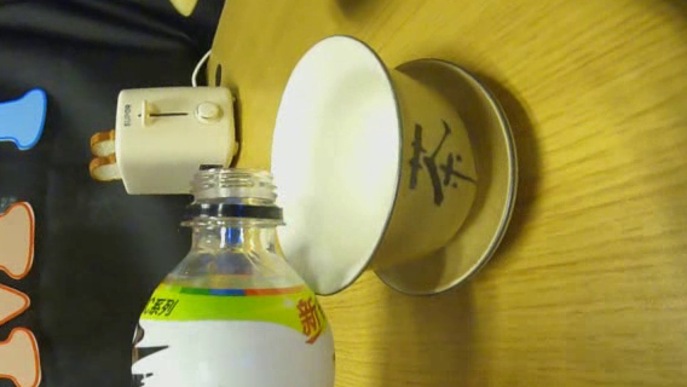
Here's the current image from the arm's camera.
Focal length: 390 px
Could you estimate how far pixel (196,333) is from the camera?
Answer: It's about 0.072 m away.
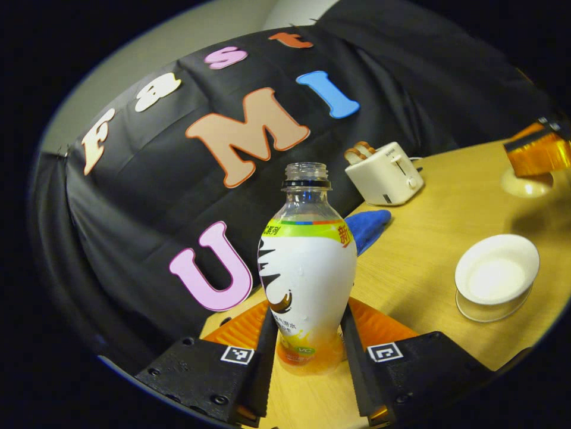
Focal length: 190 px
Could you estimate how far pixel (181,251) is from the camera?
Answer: It's about 0.518 m away.
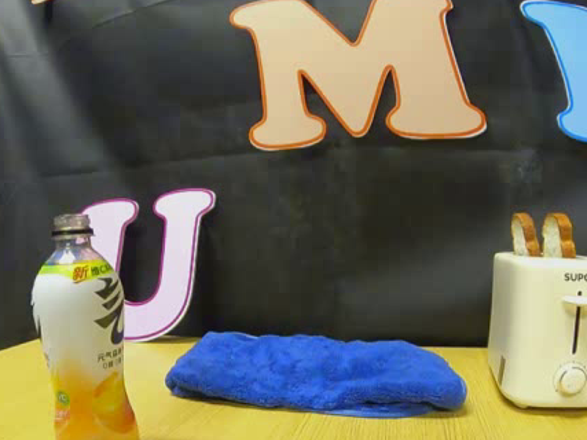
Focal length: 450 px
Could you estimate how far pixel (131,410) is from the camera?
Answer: It's about 0.281 m away.
